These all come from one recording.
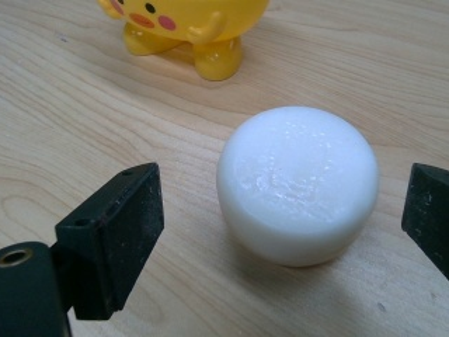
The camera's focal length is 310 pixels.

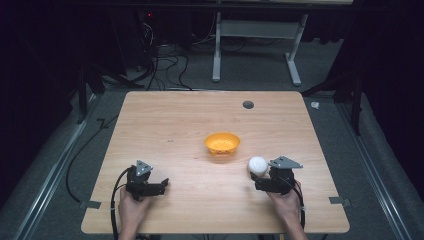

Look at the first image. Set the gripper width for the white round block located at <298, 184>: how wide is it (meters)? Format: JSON {"result_m": 0.061}
